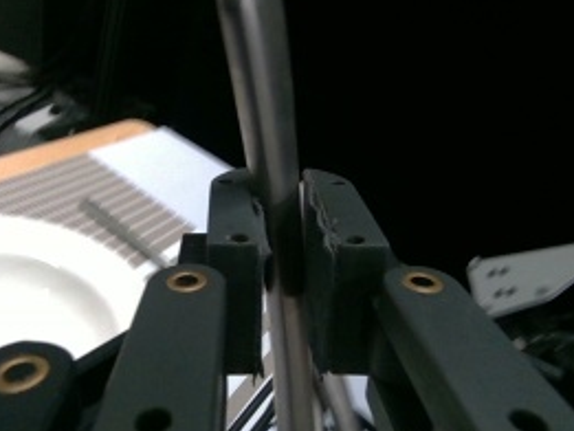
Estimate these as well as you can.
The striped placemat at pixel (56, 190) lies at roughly 0.417 m from the camera.
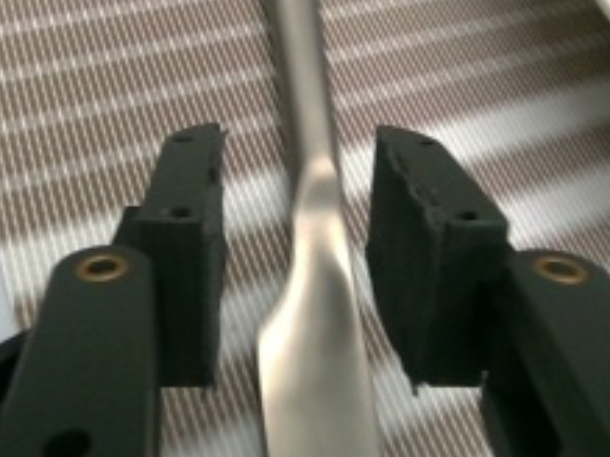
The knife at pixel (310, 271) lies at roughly 0.110 m from the camera.
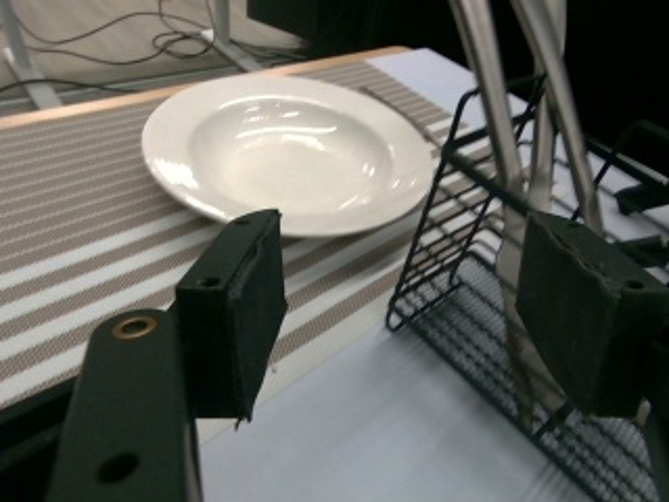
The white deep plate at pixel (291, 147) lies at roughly 0.386 m from the camera.
